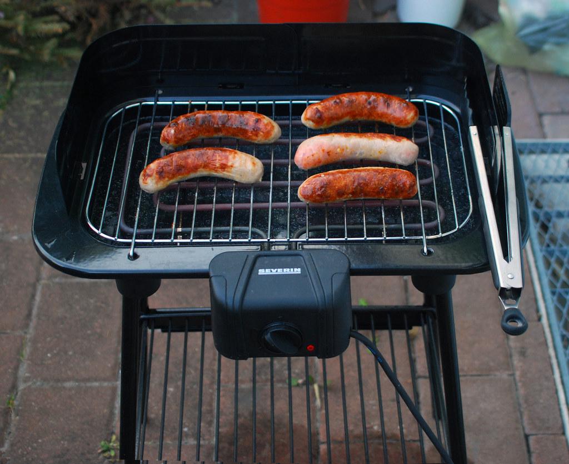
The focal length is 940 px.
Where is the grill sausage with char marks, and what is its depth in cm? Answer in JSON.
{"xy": [200, 167], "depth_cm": 102.8}
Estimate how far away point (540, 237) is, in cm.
158.1
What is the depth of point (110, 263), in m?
0.944
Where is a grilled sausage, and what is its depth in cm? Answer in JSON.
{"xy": [354, 149], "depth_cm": 105.3}
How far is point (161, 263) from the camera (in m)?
0.941
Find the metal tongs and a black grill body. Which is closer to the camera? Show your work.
Metal tongs: pixel (492, 234), depth ≈ 92.1 cm
Black grill body: pixel (282, 92), depth ≈ 112.7 cm
Depths: 92.1 < 112.7
Answer: metal tongs
